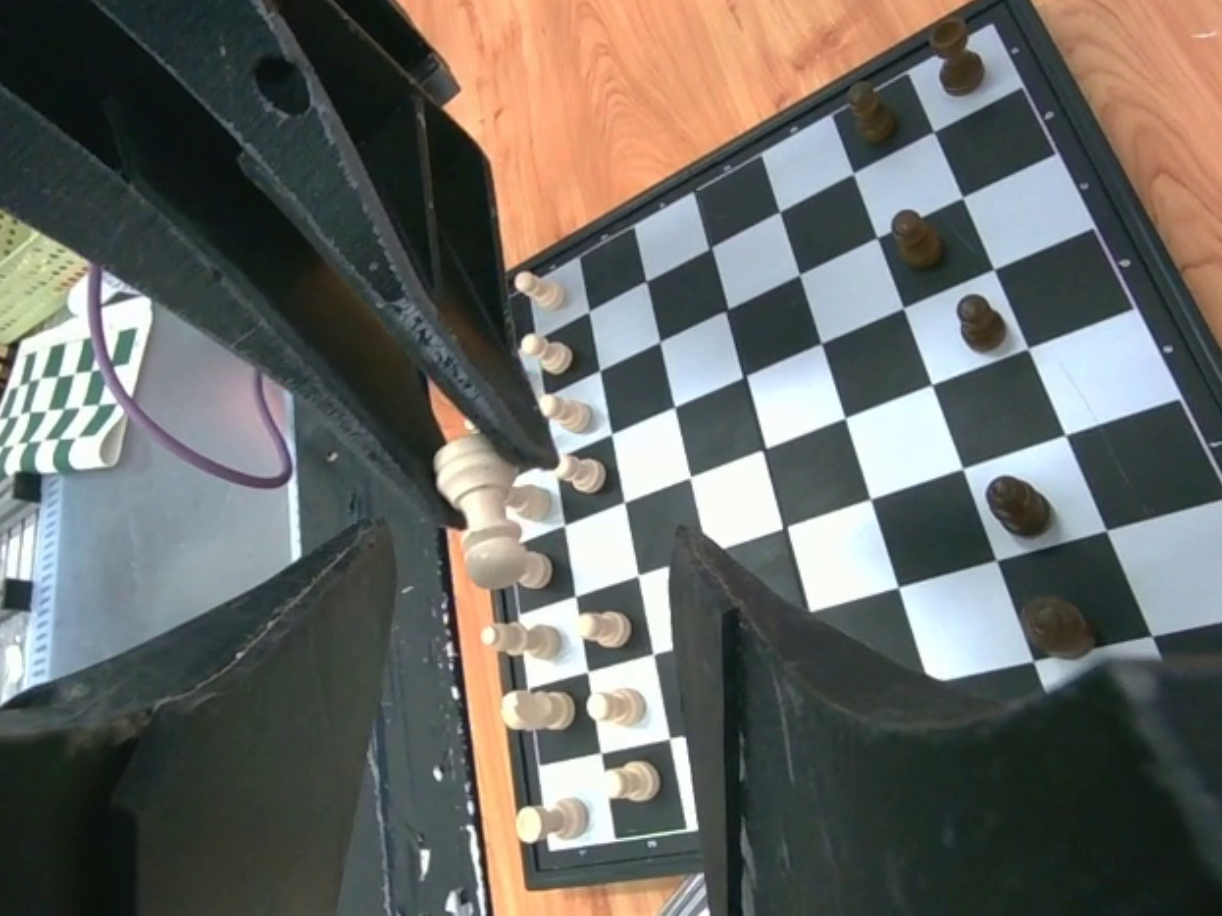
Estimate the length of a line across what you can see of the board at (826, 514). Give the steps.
Physical size ≈ 31.7 cm
Endpoints: (507, 687), (1198, 314)
Apparent size = sqrt((1198 - 507)^2 + (687 - 314)^2) = 785 px
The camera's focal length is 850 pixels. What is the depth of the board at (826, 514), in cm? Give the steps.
Distance from the camera = focal length * physical size / apparent size = 850 * 31.7 / 785 = 34.3 cm
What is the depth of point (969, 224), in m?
0.333
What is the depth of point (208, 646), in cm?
8.8
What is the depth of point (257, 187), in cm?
14.0
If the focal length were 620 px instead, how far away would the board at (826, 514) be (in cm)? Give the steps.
Distance from the camera = focal length * physical size / apparent size = 620 * 31.7 / 785 = 25.0 cm
